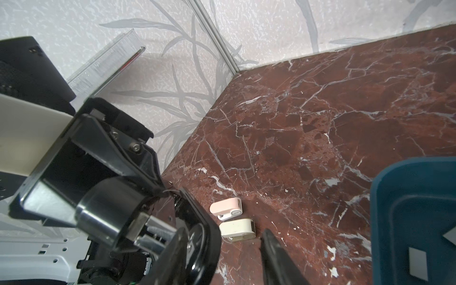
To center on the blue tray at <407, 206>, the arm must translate right.
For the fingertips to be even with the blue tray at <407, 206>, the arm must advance 0.086 m.
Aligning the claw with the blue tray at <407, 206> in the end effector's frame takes 0.241 m to the right and 0.073 m down.
